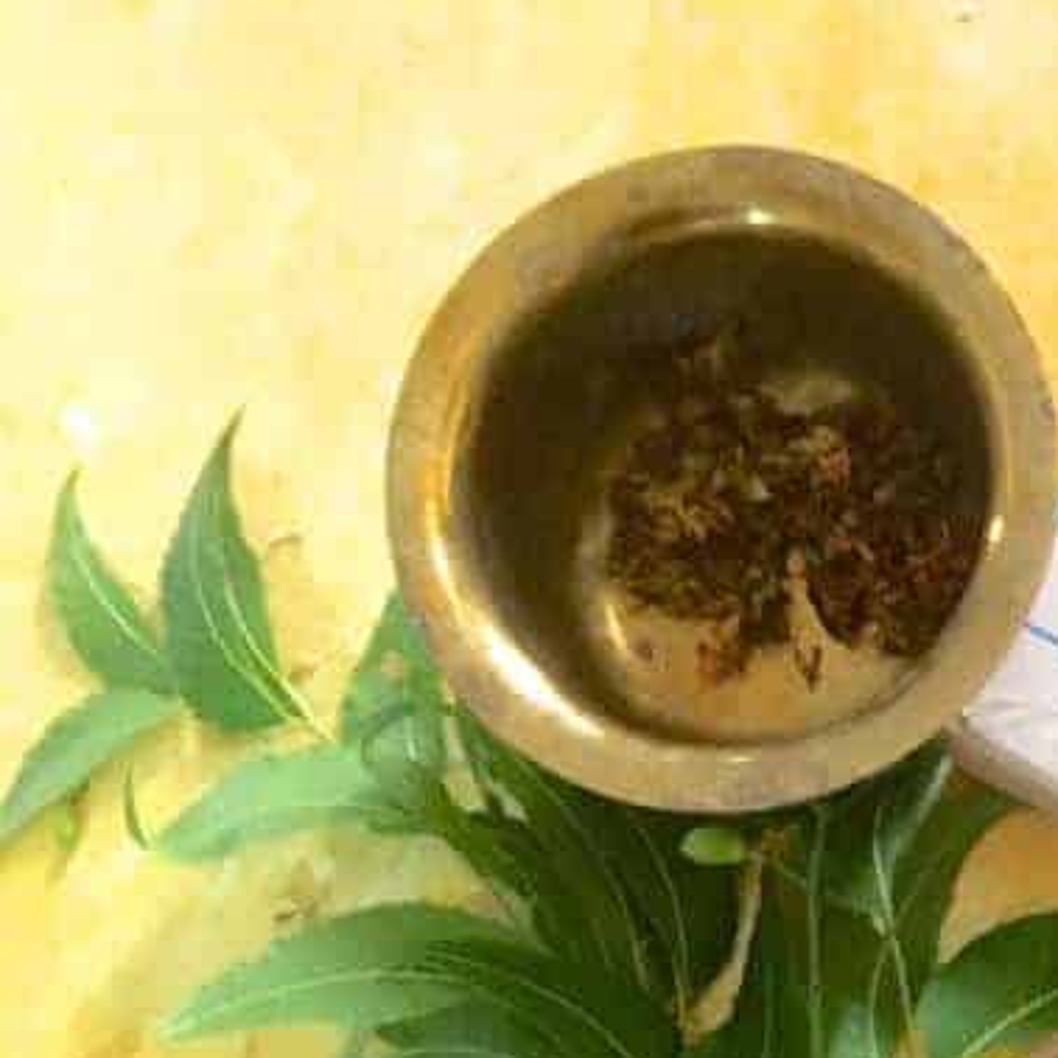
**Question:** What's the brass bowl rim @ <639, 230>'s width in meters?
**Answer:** 0.101 metres.

